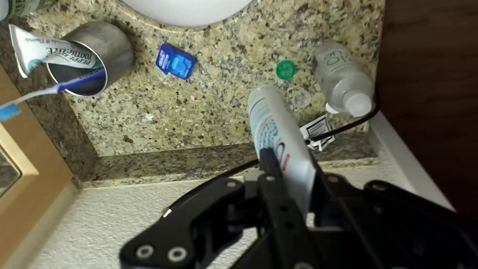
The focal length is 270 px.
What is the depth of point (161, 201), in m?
0.50
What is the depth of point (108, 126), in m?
0.55
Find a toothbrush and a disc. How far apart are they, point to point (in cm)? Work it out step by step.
Toothbrush: pixel (67, 85), depth ≈ 37.6 cm
Disc: pixel (285, 70), depth ≈ 45.0 cm
Offset across the image ≈ 31.5 cm
Depth offset = 45.0 - 37.6 = 7.4 cm
Straight-line distance = √(offset across the image² + depth offset²) = √(31.5² + 7.4²) = 32.4 cm
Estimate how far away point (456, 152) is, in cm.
152.5
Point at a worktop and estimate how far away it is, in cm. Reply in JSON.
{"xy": [209, 111], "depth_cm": 51.6}
